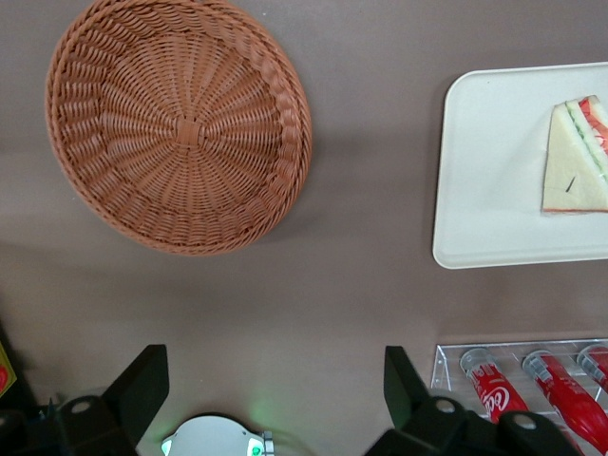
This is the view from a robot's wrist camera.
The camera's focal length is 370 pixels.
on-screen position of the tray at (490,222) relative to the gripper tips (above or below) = above
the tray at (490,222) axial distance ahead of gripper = 0.356 m
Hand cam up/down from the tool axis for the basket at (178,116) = up
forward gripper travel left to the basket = 0.304 m
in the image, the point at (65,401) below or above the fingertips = below
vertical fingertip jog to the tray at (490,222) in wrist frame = 0.008 m up
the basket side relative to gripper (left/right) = left
